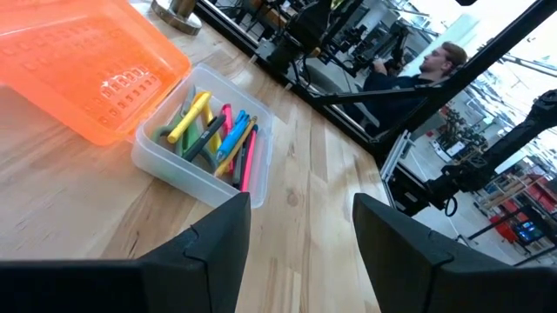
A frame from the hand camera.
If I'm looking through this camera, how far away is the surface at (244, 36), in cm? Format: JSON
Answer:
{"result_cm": 71.0}
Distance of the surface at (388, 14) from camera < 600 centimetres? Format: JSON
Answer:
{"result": true}
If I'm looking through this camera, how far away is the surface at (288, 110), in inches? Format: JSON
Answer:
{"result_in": 23.8}
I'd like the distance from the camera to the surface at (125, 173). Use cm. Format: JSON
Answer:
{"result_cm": 24.2}
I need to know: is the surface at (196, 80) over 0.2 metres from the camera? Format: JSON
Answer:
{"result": true}
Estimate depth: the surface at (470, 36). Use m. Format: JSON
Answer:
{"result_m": 3.440}
